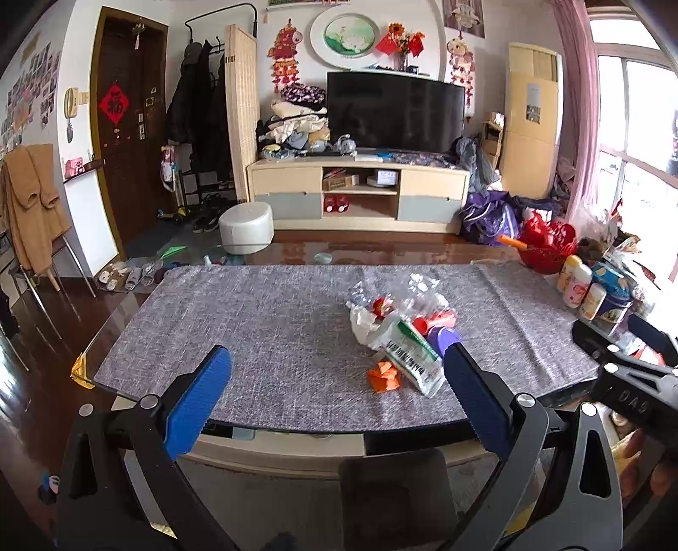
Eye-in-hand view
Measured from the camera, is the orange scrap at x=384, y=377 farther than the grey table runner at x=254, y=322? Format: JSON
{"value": false}
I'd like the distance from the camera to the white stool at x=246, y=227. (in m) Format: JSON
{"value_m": 1.305}
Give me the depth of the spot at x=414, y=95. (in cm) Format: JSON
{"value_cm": 159.0}
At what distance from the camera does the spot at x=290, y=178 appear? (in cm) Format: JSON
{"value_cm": 159.5}
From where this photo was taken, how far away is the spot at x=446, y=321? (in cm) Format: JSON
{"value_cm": 41.0}
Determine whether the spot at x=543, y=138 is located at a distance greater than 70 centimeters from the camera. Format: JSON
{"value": true}
